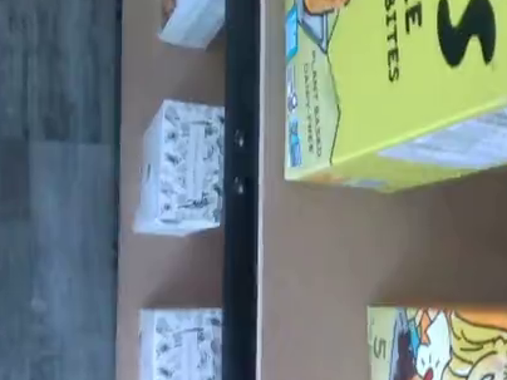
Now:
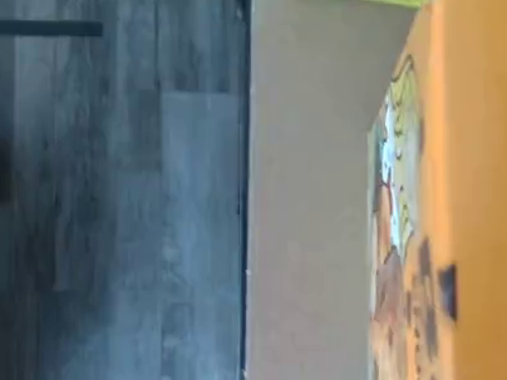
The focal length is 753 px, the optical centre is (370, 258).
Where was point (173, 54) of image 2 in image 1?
[42, 101]
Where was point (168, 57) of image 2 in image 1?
[37, 104]
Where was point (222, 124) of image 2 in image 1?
[94, 173]
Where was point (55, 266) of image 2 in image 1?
out of view
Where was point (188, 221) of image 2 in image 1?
[59, 270]
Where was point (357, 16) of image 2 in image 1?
[340, 199]
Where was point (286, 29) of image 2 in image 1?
[285, 211]
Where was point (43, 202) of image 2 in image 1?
out of view
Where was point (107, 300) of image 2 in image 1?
out of view
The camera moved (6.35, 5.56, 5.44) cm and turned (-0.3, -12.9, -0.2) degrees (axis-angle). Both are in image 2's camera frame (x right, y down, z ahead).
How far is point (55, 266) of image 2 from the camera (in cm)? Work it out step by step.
Match in image 1: out of view, so can't triangulate
Depth ~ 92.4 cm
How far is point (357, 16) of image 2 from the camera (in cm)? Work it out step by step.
Match in image 1: (340, 199)
Lens distortion: small
Corrected for the turn = (340, 199) rotated by (0.3, 12.9, 0.2) degrees = (511, 194)
Shift in y = 194 - 16 = 178 px
Pixels from centre = 194 - 258 = -64 px
Depth = (focal length * move down - pixels from centre * move ahead) / shift = (753 * 5.56 - (-64) * 5.44) / 178 = (4186.68 - (-348.16)) / 178 = 4534.84 / 178 = 25.5 cm
